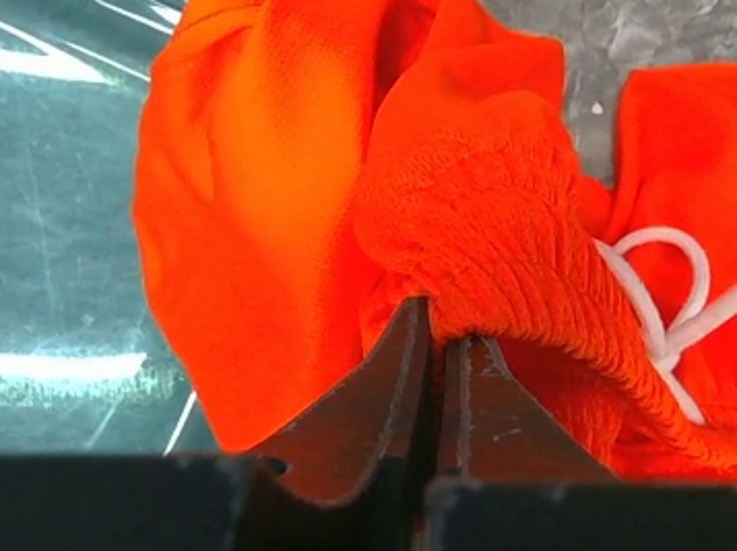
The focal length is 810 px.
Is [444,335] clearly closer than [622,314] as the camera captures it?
Yes

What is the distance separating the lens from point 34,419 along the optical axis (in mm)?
340

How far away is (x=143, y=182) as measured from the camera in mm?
309

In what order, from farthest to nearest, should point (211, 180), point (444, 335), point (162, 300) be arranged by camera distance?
point (162, 300)
point (211, 180)
point (444, 335)

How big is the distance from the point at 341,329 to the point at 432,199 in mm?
66

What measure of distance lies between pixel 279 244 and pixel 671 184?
0.171 meters

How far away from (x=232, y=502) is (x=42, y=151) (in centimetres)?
31.4

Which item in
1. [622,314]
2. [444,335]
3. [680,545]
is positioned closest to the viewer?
[680,545]

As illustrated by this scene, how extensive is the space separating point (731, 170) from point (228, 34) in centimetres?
19.4

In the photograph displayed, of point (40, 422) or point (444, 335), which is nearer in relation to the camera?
point (444, 335)

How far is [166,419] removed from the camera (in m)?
0.345

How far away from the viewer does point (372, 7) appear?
25.7cm

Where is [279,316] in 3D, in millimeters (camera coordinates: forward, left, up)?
(243, 25, -12)

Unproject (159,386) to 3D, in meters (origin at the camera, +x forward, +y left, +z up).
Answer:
(0.342, 0.083, -0.044)

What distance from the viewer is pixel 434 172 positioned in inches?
6.58

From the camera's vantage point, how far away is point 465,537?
1.28 inches

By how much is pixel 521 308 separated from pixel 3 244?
0.252 metres

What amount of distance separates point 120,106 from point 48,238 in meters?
0.058

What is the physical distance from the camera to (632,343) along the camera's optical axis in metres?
0.154

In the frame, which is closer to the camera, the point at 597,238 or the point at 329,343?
the point at 329,343

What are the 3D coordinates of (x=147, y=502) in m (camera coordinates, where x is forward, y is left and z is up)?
(0.035, 0.009, -0.009)

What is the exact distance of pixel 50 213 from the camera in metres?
0.329

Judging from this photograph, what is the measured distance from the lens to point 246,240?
0.802ft
